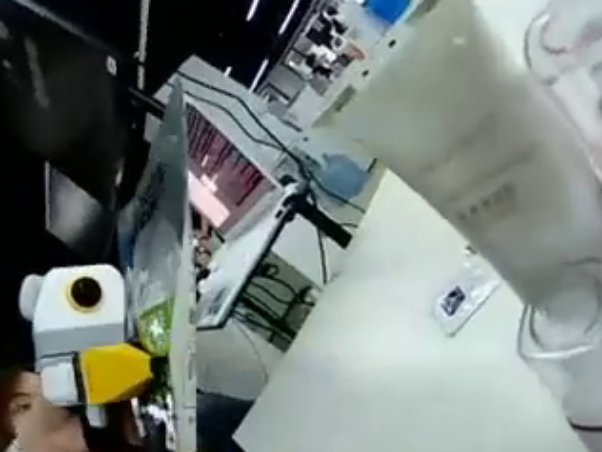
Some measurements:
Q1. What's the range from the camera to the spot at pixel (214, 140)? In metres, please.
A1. 0.659m.

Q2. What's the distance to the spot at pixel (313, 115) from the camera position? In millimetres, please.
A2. 3775mm.

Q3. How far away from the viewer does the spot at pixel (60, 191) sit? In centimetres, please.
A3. 139.2cm.

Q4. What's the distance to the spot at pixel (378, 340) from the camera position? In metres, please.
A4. 0.389m.

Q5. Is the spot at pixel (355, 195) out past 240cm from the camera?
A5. Yes.

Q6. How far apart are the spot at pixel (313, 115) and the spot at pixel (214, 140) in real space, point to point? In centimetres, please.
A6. 325.8cm.

